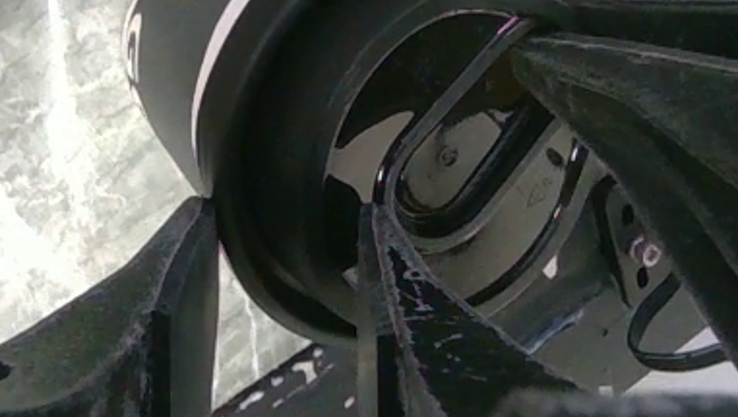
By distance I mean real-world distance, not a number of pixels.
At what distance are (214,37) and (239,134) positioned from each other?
17 mm

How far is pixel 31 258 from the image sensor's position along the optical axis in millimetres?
245

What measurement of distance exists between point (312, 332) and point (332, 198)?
2.9 cm

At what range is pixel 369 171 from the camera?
0.145m

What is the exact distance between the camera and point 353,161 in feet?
0.467

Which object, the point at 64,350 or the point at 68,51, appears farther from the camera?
the point at 68,51

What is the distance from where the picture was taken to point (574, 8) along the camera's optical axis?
152 mm

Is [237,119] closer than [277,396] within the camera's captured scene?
Yes

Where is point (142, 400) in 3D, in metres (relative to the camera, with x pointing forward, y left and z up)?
(0.077, 0.021, -0.017)

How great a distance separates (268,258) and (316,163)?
2.3cm

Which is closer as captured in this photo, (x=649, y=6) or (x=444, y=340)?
(x=444, y=340)

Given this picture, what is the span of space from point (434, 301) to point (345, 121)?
0.158 ft

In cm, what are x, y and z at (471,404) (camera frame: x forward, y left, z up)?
(7.1, -0.8, -1.6)

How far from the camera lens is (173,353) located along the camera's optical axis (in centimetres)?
9.2

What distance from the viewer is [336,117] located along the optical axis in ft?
0.429

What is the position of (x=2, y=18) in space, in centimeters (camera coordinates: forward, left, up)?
(21.8, 9.9, 5.1)

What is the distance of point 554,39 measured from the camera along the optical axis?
0.477 ft

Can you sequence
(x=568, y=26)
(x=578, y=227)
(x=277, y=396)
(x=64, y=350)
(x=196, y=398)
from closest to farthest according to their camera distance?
(x=64, y=350), (x=196, y=398), (x=568, y=26), (x=277, y=396), (x=578, y=227)

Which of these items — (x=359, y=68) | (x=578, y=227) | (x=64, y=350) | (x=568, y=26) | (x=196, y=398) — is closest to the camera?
(x=64, y=350)

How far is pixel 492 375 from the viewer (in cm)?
7.8

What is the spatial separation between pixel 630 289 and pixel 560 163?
0.740 ft

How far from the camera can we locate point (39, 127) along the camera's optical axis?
0.233 metres

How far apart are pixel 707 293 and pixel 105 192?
0.573ft
